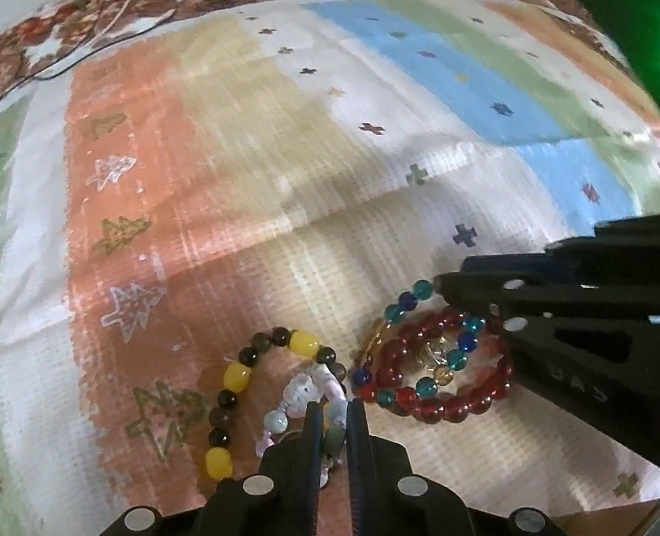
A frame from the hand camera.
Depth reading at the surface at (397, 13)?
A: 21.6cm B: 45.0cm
B

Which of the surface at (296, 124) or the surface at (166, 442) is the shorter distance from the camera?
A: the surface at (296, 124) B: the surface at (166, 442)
B

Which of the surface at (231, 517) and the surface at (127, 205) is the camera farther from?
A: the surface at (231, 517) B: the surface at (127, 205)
B

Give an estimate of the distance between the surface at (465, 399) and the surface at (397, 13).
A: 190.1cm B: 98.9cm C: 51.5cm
C

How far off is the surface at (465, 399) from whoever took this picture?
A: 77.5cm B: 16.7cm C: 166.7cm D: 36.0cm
B

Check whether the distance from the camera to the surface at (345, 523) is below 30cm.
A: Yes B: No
A

